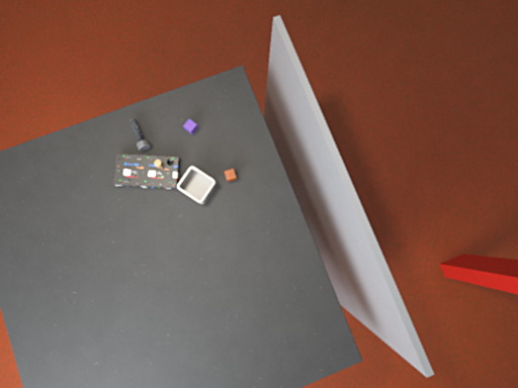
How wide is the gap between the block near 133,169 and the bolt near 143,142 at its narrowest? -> 16 mm
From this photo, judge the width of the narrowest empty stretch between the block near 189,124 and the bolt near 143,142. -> 119 mm
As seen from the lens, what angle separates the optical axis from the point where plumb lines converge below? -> 7°
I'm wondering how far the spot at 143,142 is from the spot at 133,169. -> 87 mm
